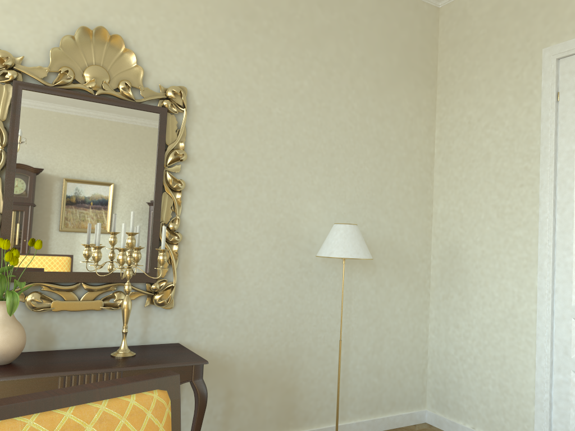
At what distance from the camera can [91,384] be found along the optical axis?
3.40ft

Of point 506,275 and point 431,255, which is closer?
point 506,275

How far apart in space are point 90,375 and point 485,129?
3.16m

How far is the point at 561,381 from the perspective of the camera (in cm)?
317

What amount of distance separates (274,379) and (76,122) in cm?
206

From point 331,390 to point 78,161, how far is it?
2.33 meters

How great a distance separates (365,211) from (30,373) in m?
2.49

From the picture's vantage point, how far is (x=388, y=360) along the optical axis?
3.90m

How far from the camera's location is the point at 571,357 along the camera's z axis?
10.2 feet

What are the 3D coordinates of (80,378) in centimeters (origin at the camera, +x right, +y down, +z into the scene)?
(-95, 75, 228)

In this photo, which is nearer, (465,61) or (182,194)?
(182,194)

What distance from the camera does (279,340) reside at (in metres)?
3.41

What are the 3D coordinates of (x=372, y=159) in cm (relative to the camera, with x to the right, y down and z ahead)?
(66, -44, 387)

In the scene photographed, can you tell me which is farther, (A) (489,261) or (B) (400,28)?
(B) (400,28)

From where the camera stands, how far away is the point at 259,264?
132 inches

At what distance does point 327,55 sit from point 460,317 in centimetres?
224

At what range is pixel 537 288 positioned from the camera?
3.34m

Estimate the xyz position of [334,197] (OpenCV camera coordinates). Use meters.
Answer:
(0.35, -0.13, 3.68)

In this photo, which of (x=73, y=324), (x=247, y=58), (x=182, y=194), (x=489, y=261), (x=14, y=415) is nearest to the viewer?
(x=14, y=415)

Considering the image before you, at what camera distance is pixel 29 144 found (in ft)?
8.59

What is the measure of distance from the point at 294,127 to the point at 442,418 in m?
2.54

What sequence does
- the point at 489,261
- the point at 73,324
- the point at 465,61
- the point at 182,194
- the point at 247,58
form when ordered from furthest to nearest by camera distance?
the point at 465,61
the point at 489,261
the point at 247,58
the point at 182,194
the point at 73,324

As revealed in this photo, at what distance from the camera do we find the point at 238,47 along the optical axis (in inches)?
130
